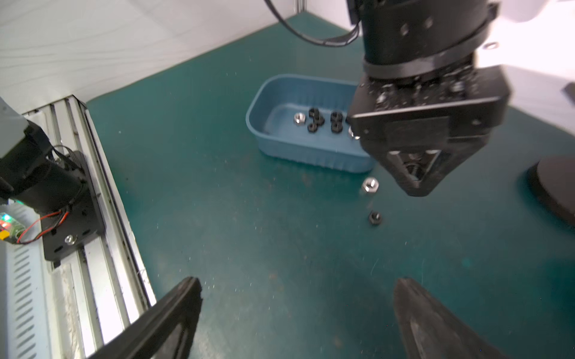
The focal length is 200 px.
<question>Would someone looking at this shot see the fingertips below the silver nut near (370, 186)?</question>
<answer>Yes.</answer>
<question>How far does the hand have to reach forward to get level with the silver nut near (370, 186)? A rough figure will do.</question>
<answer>24 cm more.</answer>
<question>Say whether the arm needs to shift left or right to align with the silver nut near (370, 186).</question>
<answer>Looks like right.</answer>
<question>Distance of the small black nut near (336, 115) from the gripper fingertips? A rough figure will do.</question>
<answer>39 cm, roughly.</answer>
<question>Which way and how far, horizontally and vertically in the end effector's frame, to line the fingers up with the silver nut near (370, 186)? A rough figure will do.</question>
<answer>Move 13 cm to the right and 8 cm down.</answer>
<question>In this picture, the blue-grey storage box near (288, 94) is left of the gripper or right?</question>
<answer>I'd say left.</answer>
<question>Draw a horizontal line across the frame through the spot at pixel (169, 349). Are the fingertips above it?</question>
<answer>Yes.</answer>
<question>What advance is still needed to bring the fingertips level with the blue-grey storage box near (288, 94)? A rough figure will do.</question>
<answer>Approx. 40 cm.</answer>
